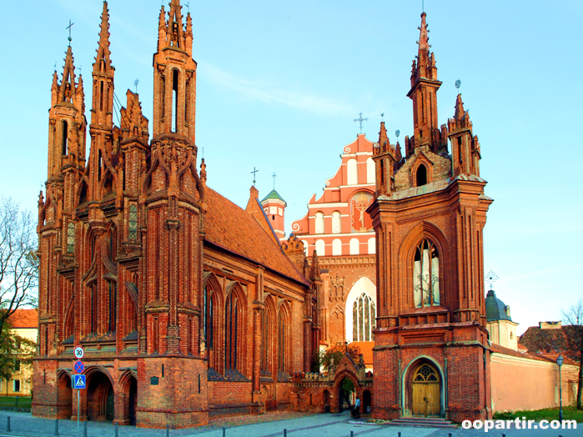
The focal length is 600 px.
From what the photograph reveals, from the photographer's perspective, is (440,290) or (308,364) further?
(308,364)

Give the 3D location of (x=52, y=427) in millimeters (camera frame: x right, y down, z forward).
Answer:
(-9746, 8537, 24484)

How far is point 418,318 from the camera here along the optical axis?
2866 cm

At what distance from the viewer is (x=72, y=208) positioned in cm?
3156

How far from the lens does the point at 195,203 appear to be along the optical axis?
2791 cm

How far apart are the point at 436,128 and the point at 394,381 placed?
13370 mm

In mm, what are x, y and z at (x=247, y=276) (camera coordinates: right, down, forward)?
(-2590, 3399, 35125)

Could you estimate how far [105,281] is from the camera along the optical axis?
95.6ft

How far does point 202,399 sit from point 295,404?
45.4 feet

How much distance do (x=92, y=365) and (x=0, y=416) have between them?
6287mm

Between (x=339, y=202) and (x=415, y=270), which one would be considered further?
(x=339, y=202)

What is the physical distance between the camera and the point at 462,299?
27.0 m

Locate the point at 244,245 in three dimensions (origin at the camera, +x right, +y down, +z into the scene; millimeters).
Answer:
(-2849, 1655, 36563)

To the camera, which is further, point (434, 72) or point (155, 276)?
point (434, 72)

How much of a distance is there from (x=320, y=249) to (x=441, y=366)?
27178mm

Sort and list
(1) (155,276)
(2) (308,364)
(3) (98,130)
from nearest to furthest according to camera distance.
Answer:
(1) (155,276) < (3) (98,130) < (2) (308,364)

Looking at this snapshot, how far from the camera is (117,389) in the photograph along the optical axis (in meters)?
26.7

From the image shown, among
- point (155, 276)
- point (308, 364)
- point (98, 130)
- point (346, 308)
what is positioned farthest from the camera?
point (346, 308)

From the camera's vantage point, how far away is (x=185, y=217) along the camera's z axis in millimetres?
27141

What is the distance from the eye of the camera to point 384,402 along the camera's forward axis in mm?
28562

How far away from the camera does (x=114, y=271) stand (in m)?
28.8

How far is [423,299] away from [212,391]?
11384 mm

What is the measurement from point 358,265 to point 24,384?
132 ft
